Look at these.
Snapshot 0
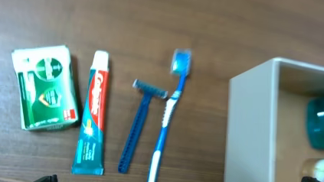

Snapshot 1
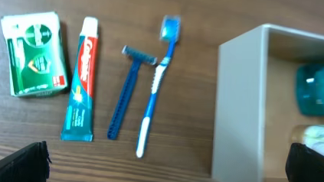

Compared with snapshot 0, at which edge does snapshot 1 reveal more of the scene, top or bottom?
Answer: bottom
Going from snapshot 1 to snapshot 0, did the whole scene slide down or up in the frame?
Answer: down
